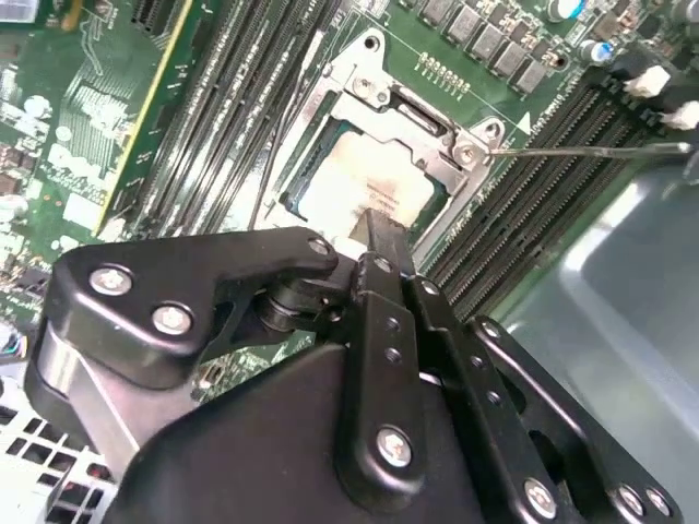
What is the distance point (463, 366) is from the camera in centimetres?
9.0

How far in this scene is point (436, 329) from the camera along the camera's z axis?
0.105 m

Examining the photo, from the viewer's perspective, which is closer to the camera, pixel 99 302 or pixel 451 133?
pixel 99 302

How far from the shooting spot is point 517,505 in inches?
2.47

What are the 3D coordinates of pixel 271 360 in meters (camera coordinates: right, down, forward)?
(-0.039, 0.051, 0.218)

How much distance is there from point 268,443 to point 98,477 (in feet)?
0.768

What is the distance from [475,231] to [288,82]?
0.098m

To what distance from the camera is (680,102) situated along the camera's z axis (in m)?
0.151

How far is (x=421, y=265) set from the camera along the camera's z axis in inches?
7.60

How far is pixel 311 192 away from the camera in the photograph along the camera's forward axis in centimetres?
17.1

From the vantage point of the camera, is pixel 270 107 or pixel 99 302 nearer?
pixel 99 302

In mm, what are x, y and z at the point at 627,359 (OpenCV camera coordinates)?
(96, 34, 146)

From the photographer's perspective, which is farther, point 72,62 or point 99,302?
point 72,62

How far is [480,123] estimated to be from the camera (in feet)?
0.549

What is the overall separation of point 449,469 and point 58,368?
0.220 ft

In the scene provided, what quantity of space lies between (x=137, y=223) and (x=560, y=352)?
0.177m

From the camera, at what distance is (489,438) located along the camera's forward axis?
73 millimetres

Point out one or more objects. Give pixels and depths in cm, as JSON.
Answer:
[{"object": "cpu", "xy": [344, 191], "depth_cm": 17.1}]
